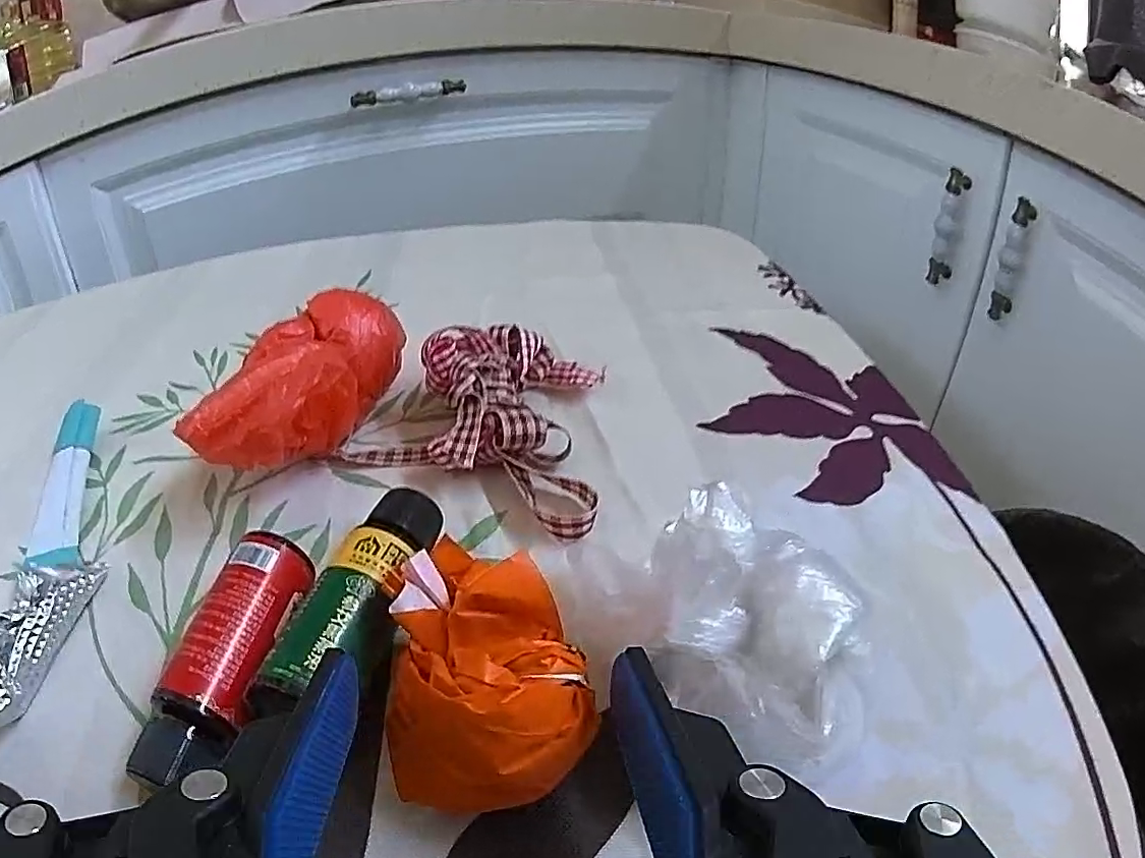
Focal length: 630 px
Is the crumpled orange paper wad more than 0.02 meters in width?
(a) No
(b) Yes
b
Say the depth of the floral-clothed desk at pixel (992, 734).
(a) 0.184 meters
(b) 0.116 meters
b
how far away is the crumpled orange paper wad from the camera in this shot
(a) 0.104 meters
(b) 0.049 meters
a
